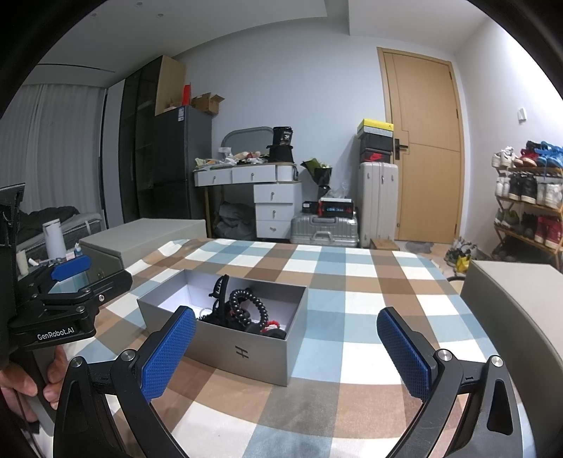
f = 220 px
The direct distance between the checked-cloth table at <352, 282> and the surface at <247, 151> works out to 2.03 meters.
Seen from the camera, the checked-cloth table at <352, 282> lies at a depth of 0.38 meters.
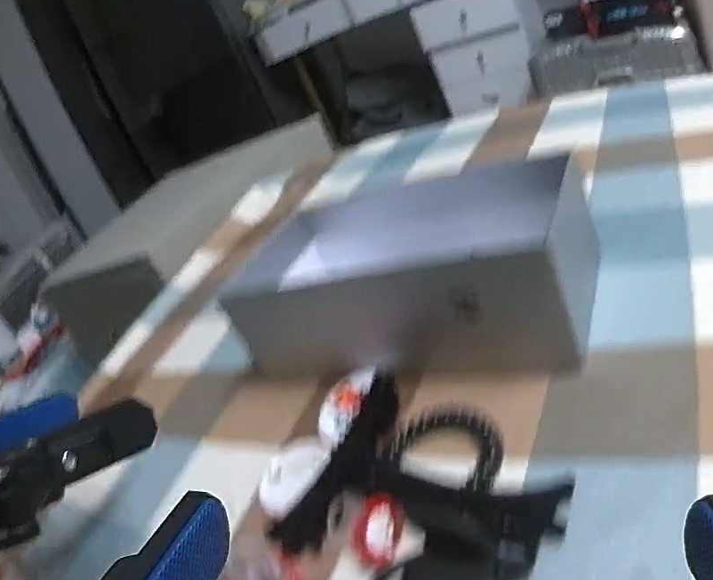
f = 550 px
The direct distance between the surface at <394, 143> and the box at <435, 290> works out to 0.47 meters.
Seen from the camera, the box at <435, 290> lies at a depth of 0.22 meters.
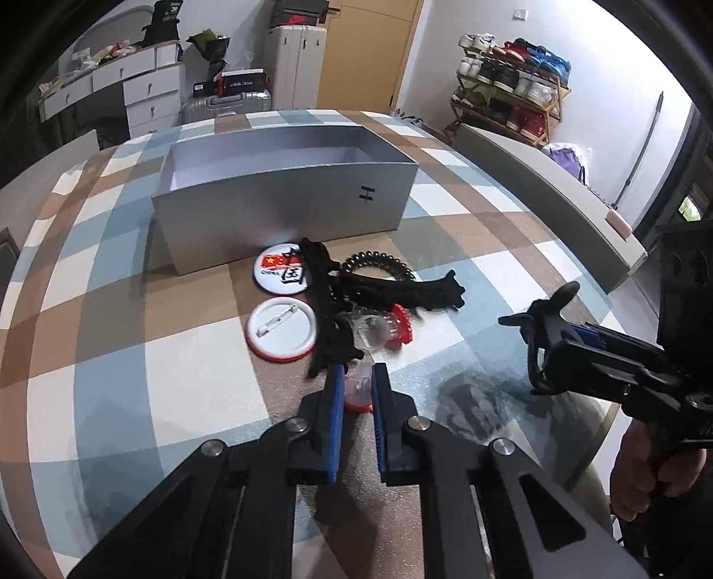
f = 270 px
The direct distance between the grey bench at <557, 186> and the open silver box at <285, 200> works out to 0.43 meters.
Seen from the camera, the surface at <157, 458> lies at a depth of 0.09 meters.
